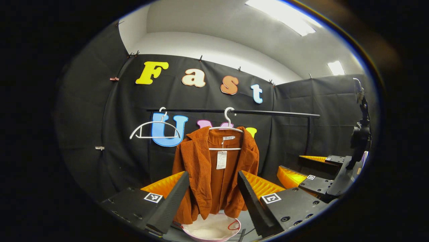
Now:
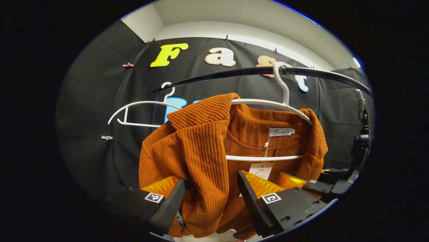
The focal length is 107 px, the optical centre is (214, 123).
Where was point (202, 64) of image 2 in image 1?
[179, 85]
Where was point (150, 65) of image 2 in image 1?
[136, 82]
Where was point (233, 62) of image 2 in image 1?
[203, 83]
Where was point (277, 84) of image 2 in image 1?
[236, 99]
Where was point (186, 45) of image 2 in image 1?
[167, 64]
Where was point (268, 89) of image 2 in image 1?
[228, 104]
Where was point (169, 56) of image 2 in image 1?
[152, 75]
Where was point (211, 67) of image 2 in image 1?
[186, 88]
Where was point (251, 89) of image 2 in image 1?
[216, 104]
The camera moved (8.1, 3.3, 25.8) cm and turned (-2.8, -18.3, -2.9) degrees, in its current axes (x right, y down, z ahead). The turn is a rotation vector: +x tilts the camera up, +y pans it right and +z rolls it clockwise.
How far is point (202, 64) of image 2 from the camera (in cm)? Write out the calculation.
Same point in image 1: (179, 85)
Lens distortion: too large to triangulate
Depth by eye ~ 67.6 cm
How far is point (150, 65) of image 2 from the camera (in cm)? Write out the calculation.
Same point in image 1: (136, 82)
Lens distortion: too large to triangulate
Depth by eye ~ 66.9 cm
